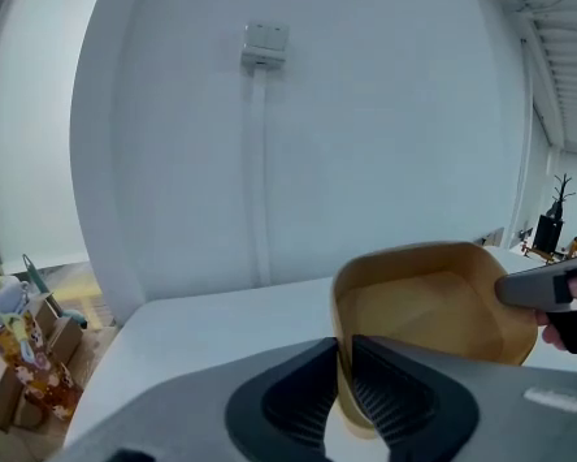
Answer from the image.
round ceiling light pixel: round ceiling light not found
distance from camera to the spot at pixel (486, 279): 12 centimetres
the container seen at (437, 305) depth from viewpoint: 13 centimetres
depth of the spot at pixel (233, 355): 26 centimetres
